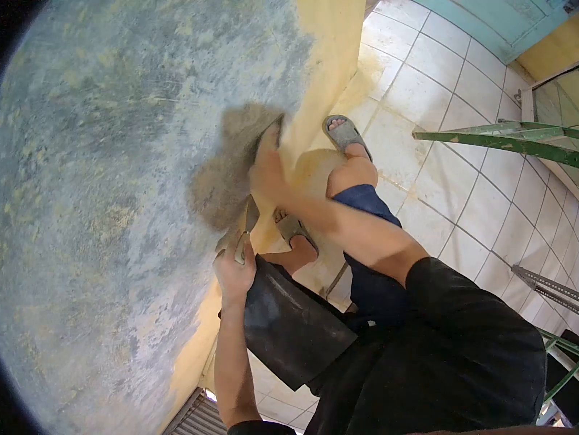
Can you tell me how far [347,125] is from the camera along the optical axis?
80.6 cm

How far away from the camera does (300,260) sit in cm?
83.9

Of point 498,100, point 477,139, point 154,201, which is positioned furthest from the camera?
point 498,100

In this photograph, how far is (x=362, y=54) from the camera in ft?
2.844

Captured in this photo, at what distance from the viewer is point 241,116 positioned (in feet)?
1.123

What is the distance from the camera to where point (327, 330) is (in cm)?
41.7

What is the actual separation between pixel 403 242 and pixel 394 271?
51 millimetres

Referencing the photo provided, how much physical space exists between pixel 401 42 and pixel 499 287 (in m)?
1.457

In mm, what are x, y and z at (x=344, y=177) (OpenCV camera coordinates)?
(109, -80, 431)

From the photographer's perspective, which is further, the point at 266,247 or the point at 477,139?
the point at 266,247

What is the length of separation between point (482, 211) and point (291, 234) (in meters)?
0.959

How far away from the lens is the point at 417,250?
1.023 feet

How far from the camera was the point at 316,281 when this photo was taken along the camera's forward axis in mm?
1014

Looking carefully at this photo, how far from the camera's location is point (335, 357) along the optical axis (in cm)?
39.3

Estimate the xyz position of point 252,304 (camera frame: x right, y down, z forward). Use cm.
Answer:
(-8.5, 19.1, 46.5)

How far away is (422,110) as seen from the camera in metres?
0.818

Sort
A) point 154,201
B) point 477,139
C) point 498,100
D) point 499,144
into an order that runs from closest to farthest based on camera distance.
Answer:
point 154,201
point 499,144
point 477,139
point 498,100

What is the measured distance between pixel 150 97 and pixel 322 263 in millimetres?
940

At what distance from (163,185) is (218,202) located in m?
0.184

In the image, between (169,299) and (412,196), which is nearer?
(169,299)

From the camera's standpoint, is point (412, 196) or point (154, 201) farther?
point (412, 196)

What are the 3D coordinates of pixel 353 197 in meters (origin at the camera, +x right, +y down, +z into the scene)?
(0.122, -0.038, 0.413)

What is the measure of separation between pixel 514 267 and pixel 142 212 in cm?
160.1
